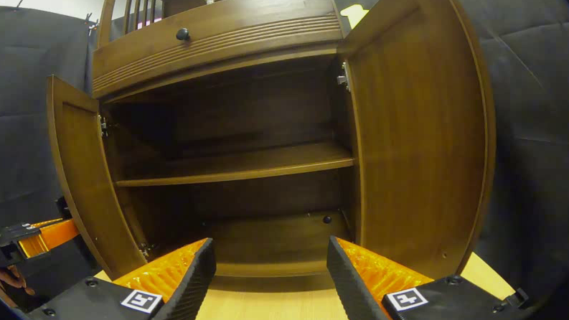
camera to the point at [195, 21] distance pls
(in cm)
34.7 cm
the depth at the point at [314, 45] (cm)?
35.5 cm
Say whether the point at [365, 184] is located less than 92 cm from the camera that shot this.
yes
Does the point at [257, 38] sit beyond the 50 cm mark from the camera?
no
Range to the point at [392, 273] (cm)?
9.4 cm
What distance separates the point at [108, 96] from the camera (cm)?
42.3 cm
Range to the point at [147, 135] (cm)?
62.3 cm
